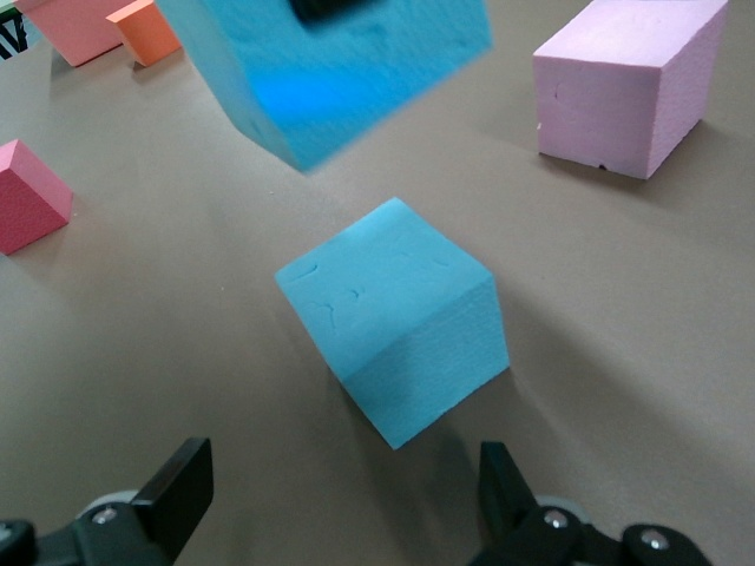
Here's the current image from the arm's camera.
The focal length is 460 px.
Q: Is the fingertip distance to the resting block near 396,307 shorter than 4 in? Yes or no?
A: yes
